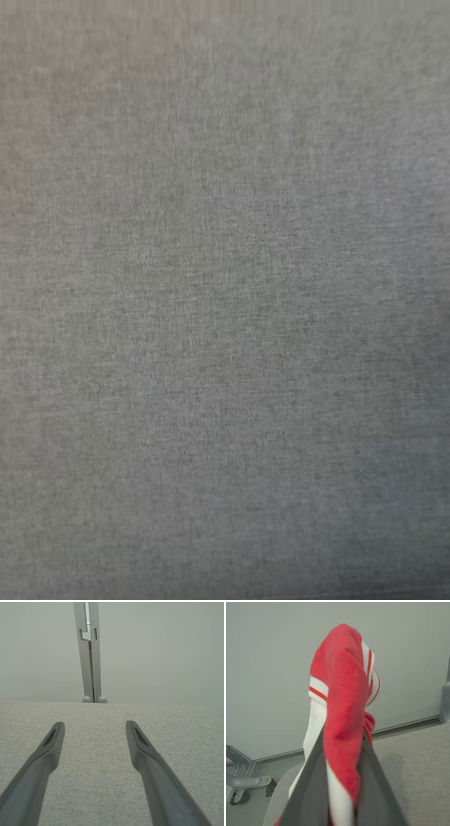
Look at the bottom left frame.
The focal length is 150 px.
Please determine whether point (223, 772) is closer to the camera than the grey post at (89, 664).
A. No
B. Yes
B. Yes
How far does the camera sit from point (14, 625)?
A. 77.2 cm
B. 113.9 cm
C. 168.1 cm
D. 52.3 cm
D. 52.3 cm
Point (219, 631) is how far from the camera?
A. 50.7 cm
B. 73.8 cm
A. 50.7 cm
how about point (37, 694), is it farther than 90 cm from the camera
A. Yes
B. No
B. No
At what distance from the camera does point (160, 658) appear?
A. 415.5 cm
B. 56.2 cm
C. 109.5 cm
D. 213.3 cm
B. 56.2 cm
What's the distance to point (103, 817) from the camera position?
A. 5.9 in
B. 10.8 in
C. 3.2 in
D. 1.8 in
A. 5.9 in
